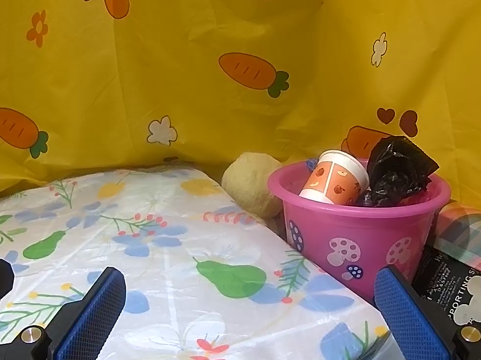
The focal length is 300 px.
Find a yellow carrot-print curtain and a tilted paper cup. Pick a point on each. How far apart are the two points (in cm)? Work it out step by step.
Yellow carrot-print curtain: pixel (201, 39), depth ≈ 61.2 cm
Tilted paper cup: pixel (334, 179), depth ≈ 32.7 cm
Gap in the image plane ≈ 37.9 cm
Depth gap = 61.2 - 32.7 = 28.5 cm
Distance = sqrt(gap in the image plane^2 + depth gap^2) = sqrt(37.9^2 + 28.5^2) = 47.4 cm
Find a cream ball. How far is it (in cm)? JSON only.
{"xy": [251, 186], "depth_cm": 58.1}
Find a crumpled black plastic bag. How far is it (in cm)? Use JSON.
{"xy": [398, 172], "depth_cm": 32.4}
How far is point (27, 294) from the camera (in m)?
0.27
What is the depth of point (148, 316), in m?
0.26
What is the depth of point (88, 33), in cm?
44.6
